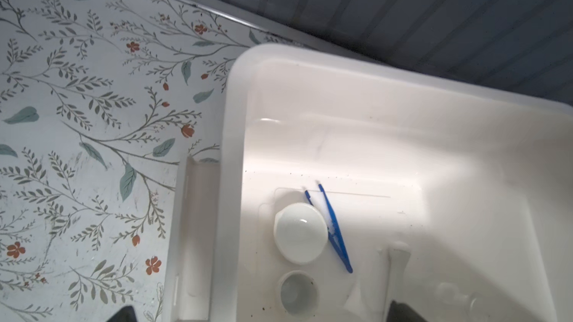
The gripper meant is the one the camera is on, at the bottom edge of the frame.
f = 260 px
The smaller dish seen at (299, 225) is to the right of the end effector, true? yes
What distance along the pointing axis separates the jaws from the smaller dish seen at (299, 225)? 0.179m
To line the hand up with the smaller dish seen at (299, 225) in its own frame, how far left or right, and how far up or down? 0.045m right / 0.097m down
